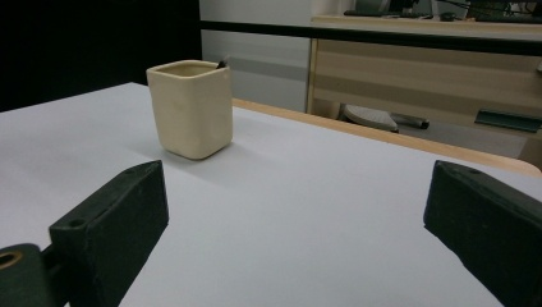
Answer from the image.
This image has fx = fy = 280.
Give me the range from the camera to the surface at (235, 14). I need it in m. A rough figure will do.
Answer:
1.58m
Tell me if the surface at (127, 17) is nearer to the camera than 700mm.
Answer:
no
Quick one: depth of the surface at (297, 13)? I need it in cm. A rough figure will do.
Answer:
140cm
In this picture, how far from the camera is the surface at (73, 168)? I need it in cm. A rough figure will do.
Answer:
33cm
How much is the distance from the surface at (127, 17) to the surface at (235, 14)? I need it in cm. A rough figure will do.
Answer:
60cm
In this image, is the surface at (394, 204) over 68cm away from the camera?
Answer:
no
